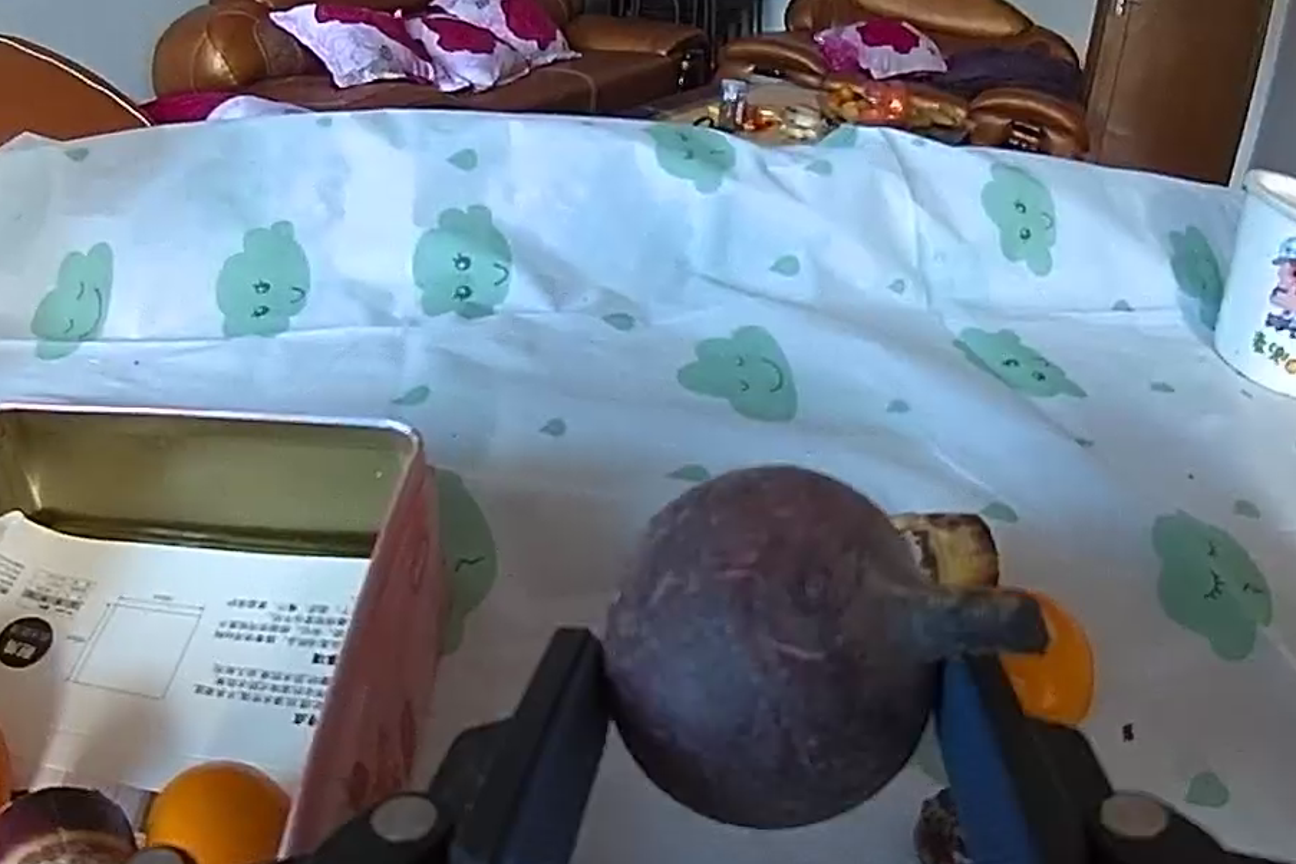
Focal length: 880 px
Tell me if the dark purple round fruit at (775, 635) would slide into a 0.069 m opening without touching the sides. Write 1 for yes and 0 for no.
1
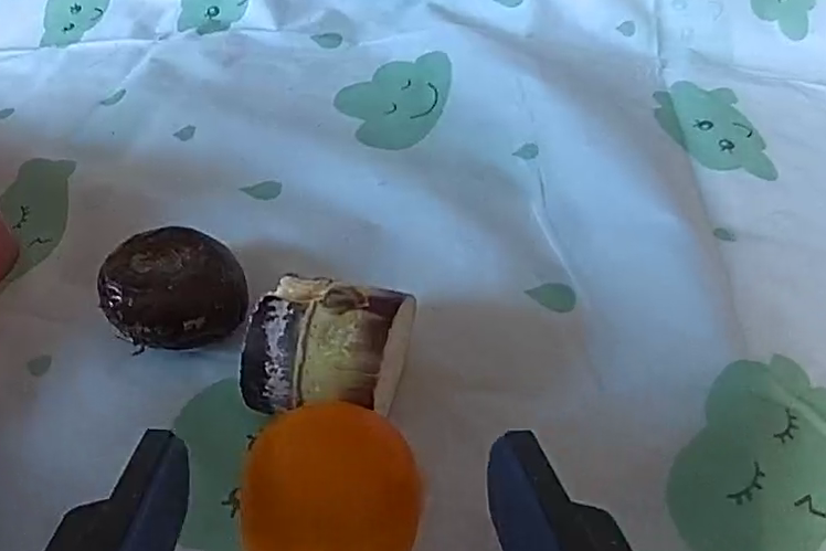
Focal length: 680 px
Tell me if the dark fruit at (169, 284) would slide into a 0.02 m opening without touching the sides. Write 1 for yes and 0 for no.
0
